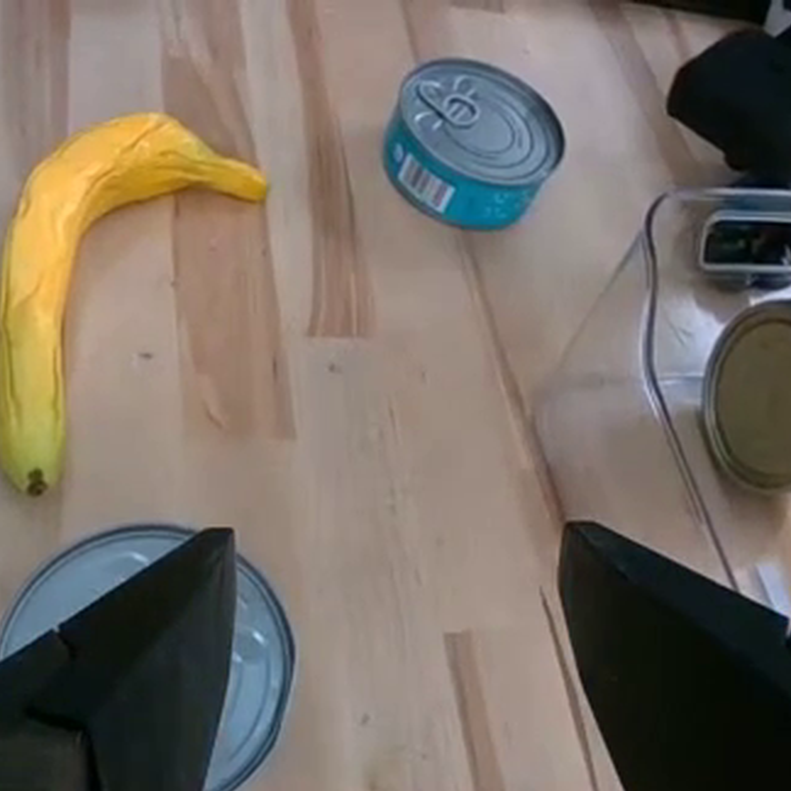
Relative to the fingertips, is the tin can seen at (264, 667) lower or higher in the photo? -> The tin can seen at (264, 667) is lower in the photo.
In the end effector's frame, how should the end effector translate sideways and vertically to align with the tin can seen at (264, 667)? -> To line the gripper up with the tin can seen at (264, 667) in its own frame, it should move 3.3 cm left and 9.3 cm down.
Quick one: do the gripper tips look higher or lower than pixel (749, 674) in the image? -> In the image, the gripper tips appear higher than pixel (749, 674).
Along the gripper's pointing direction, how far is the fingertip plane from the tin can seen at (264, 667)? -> 10.1 cm forward.
